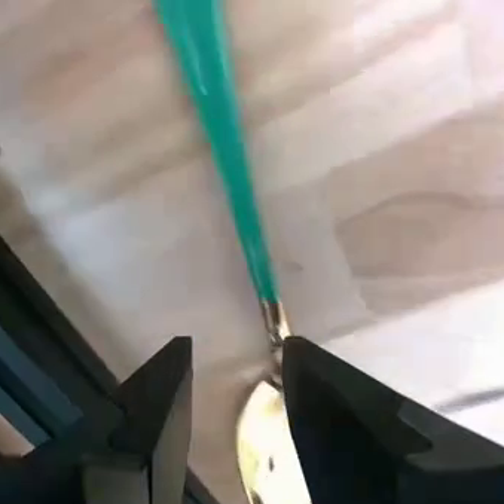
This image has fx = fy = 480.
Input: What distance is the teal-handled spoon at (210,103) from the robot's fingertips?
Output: About 54mm.
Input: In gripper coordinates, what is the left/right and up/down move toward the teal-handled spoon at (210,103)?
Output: Left: 6mm / up: 53mm.
